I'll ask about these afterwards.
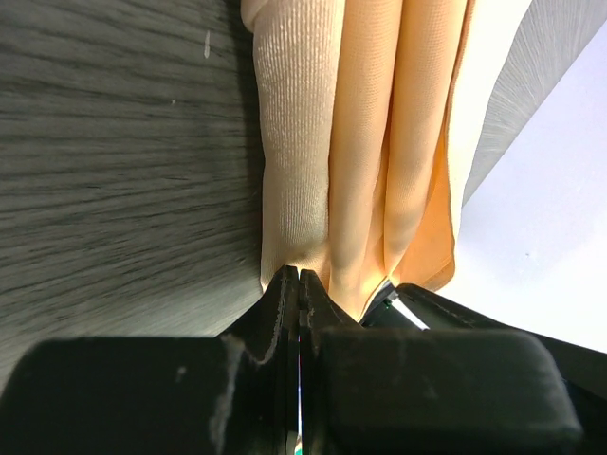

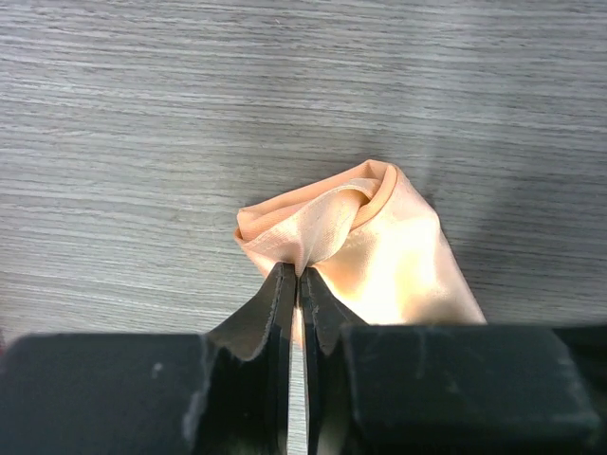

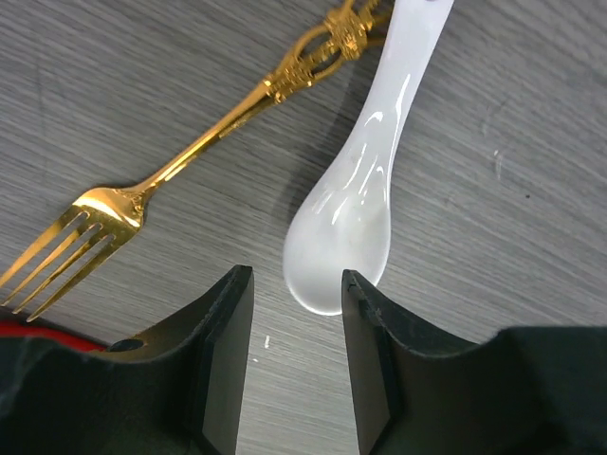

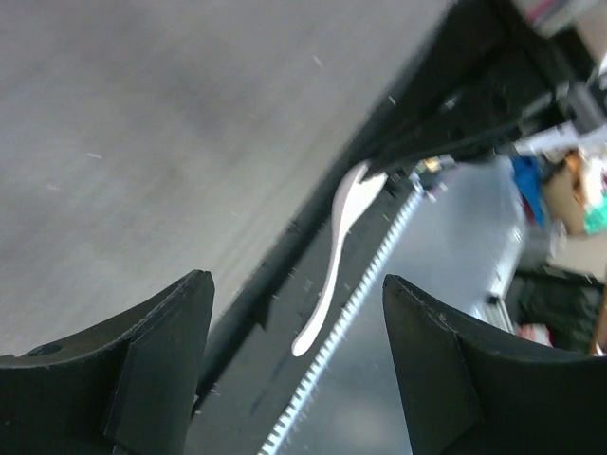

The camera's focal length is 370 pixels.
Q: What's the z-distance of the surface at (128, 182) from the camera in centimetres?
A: 28.1 cm.
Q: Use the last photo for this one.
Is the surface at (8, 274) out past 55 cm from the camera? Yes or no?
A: No.
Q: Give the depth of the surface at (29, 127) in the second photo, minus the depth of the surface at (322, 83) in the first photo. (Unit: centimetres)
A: 8.3 cm.
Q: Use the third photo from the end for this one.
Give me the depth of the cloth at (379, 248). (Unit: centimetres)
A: 14.8 cm.
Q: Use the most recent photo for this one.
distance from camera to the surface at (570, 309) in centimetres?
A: 300.1 cm.
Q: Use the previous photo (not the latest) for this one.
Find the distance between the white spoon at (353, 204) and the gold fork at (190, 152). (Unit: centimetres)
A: 6.7 cm.
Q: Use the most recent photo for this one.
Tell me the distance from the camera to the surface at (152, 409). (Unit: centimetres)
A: 8.9 cm.
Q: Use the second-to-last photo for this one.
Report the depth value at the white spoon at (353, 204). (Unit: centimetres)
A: 15.0 cm.
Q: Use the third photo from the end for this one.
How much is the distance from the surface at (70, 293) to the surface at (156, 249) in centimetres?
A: 6.0 cm.
